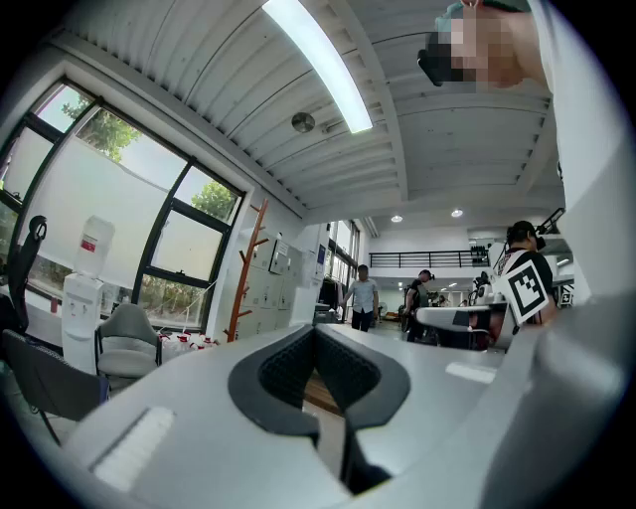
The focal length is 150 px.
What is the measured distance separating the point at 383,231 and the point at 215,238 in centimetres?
687.0

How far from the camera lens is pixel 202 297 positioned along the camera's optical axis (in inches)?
70.28

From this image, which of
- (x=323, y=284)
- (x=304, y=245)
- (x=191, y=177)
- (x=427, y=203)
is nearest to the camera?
(x=191, y=177)

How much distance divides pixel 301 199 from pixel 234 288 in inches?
85.65

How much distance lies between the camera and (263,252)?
1764 millimetres

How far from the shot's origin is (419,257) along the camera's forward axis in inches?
226.69

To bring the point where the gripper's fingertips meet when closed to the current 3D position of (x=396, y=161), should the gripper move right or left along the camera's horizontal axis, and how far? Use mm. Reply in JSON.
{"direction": "right", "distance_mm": 977}

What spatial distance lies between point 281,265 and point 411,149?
2.308 m

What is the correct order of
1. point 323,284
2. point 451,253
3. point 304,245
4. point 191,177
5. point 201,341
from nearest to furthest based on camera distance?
point 201,341, point 191,177, point 304,245, point 323,284, point 451,253

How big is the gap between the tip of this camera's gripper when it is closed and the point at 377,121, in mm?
1993

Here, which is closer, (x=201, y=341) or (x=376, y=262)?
(x=201, y=341)

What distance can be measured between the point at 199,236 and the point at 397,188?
3133 mm

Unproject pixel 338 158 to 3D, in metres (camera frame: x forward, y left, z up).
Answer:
(1.876, -0.290, 1.331)

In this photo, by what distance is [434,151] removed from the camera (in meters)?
1.389

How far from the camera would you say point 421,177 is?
6.048ft

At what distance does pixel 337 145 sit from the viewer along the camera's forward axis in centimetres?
166.4

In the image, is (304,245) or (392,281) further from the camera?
(392,281)

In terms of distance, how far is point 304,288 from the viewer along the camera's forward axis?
244.9cm

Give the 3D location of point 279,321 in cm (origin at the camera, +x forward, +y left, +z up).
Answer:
(196.7, 53.2, -95.5)

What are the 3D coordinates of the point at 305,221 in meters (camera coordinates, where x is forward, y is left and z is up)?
(3.260, 0.266, 0.723)

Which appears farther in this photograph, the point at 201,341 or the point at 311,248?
the point at 311,248

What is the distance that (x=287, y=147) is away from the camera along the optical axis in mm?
1772

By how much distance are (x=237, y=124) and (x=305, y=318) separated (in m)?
3.027

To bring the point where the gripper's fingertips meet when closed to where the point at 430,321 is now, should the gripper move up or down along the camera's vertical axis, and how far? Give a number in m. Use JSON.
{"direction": "down", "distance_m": 0.034}

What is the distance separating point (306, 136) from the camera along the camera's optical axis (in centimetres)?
158.3

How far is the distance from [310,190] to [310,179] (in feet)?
1.007

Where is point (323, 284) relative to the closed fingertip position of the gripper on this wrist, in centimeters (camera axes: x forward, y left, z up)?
(402.9, -15.6, -81.9)
